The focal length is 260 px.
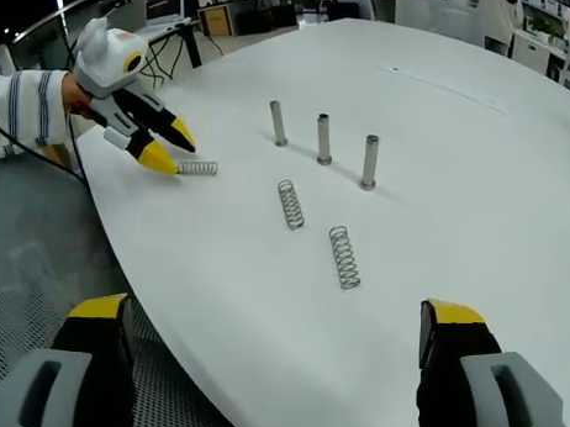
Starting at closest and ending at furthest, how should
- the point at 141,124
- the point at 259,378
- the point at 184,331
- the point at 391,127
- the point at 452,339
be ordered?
the point at 452,339, the point at 259,378, the point at 184,331, the point at 141,124, the point at 391,127

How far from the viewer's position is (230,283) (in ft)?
0.686

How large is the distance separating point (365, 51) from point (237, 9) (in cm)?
476.9

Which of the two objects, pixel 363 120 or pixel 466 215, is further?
pixel 363 120

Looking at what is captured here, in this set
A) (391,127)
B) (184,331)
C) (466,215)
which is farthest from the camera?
(391,127)

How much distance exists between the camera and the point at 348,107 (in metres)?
0.370

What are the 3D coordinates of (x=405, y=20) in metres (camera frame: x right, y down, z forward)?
(0.592, -0.893, 0.890)

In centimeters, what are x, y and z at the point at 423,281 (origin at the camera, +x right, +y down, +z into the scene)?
(11.3, 5.8, 18.7)

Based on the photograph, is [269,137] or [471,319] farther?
[269,137]

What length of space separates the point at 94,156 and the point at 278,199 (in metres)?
0.382

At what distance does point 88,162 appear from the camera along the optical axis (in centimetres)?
37.6

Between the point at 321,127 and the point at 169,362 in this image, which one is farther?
the point at 321,127

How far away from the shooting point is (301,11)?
420.6 cm

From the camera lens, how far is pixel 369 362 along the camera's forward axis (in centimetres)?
15.5

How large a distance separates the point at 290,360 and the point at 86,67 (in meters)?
0.330

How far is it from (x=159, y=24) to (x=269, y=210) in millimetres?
746

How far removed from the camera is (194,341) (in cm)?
17.8

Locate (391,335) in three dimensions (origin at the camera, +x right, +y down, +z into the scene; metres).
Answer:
(0.078, 0.090, 0.165)

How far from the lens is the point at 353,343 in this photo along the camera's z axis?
0.166m

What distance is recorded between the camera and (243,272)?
0.705 ft

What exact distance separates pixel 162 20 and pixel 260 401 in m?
0.874

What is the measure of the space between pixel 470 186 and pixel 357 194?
13.9cm

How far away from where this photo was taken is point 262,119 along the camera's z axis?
37.3 centimetres
